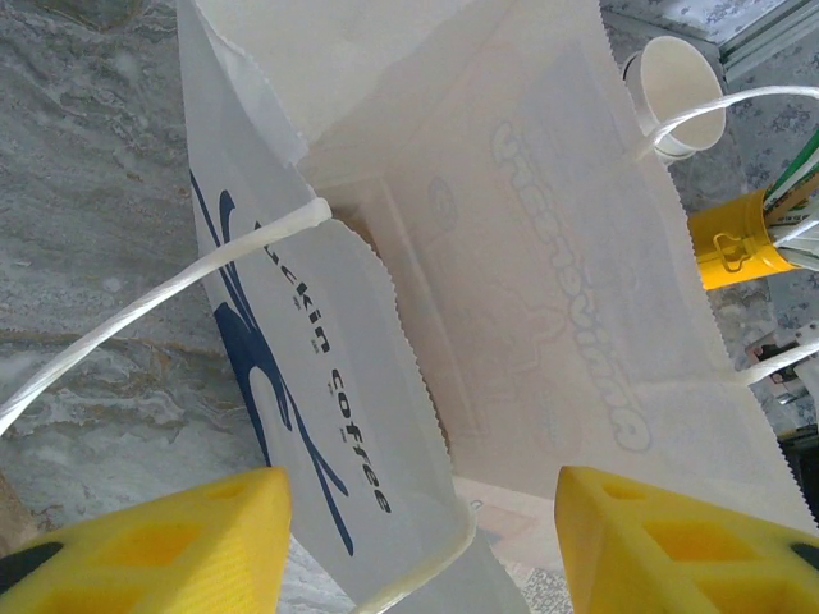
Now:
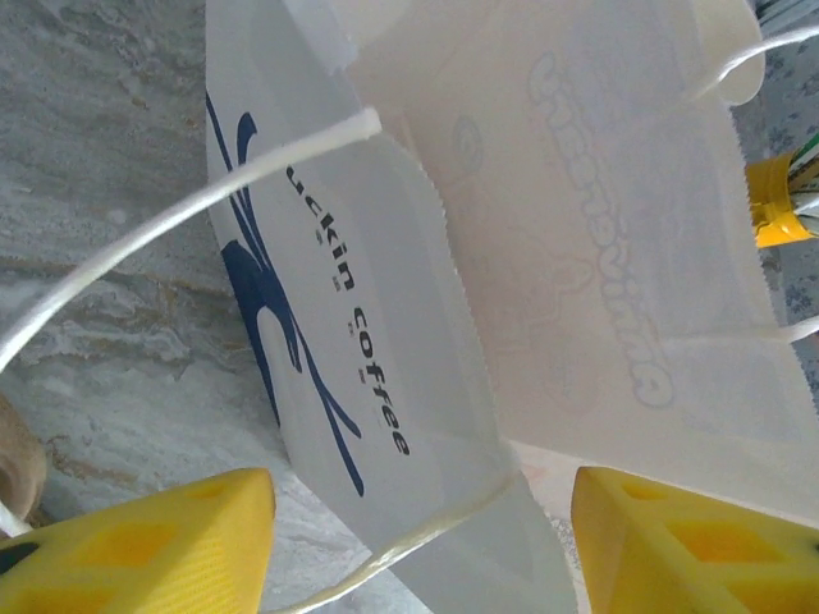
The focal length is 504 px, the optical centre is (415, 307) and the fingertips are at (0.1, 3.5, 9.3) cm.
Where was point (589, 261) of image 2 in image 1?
[561, 311]
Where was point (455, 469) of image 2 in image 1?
[425, 527]
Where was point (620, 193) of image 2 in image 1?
[581, 246]
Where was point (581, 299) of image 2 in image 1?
[558, 348]
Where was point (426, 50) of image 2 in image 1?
[396, 121]
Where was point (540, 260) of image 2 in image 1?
[517, 310]
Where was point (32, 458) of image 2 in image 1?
[24, 531]
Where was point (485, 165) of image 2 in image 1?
[458, 223]
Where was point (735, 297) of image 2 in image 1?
[691, 343]
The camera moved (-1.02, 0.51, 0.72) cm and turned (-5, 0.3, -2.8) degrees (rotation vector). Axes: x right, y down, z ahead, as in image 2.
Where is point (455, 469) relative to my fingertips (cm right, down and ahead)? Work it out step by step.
In image 1: (425, 527)
Lens distortion: small
With the camera's turn undone = (425, 527) rotated by (5, -0.3, 2.8) degrees = (413, 477)
Shift in x = 413 - 455 = -42 px
Pixels from centre = 413 - 415 = -2 px
Depth = (focal length * move right - pixels from centre * move ahead) / shift = (504 * (-1.02) - (-2) * 0.72) / (-42) = (-514.08 - (-1.44)) / (-42) = -512.64 / (-42) = 12.2 cm
Right of the camera = (x - centre x) * depth / focal length = (455 - 415) * 12.2 / 504 = 1.0 cm
Down from the camera = (y - centre y) * depth / focal length = (469 - 307) * 12.2 / 504 = 3.9 cm
Offset = (right, down, depth) - fingertips = (1.0, 3.9, 12.2) - (0.1, 3.5, 9.3) = (0.9, 0.4, 2.9) cm
Would the fingertips close on that exact spot? no
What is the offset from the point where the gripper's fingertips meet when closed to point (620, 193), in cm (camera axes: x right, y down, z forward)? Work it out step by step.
In image 1: (581, 246)
Lens distortion: small
With the camera's turn undone = (581, 246) rotated by (5, -0.3, 2.8) degrees = (584, 209)
Shift in x = 584 - 620 = -36 px
Pixels from centre = 584 - 415 = 169 px
Depth = (focal length * move right - pixels from centre * move ahead) / shift = (504 * (-1.02) - 169 * 0.72) / (-36) = (-514.08 - 121.68) / (-36) = -635.76 / (-36) = 17.7 cm
Right of the camera = (x - centre x) * depth / focal length = (620 - 415) * 17.7 / 504 = 7.2 cm
Down from the camera = (y - centre y) * depth / focal length = (193 - 307) * 17.7 / 504 = -4.0 cm
Offset = (right, down, depth) - fingertips = (7.2, -4.0, 17.7) - (0.1, 3.5, 9.3) = (7.1, -7.5, 8.4) cm
Would the fingertips close on that exact spot? no
